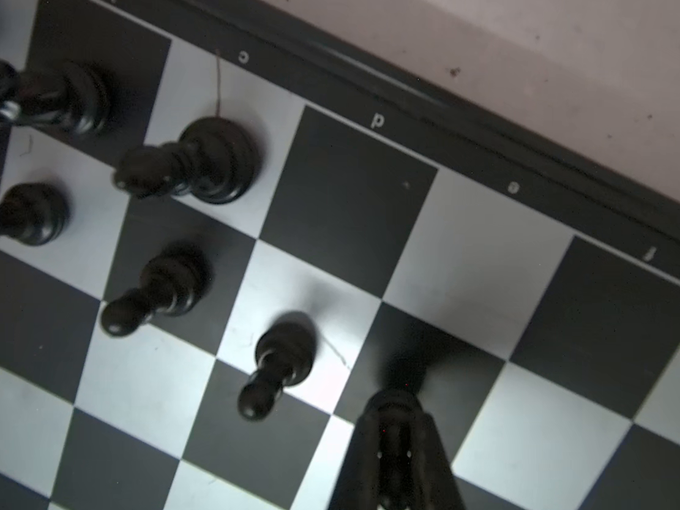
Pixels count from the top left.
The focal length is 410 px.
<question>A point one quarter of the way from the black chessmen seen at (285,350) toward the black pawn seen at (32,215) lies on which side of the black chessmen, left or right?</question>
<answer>left</answer>
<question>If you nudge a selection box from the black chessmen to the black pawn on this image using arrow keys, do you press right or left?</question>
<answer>left</answer>
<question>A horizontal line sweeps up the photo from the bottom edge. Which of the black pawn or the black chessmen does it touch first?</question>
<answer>the black chessmen</answer>
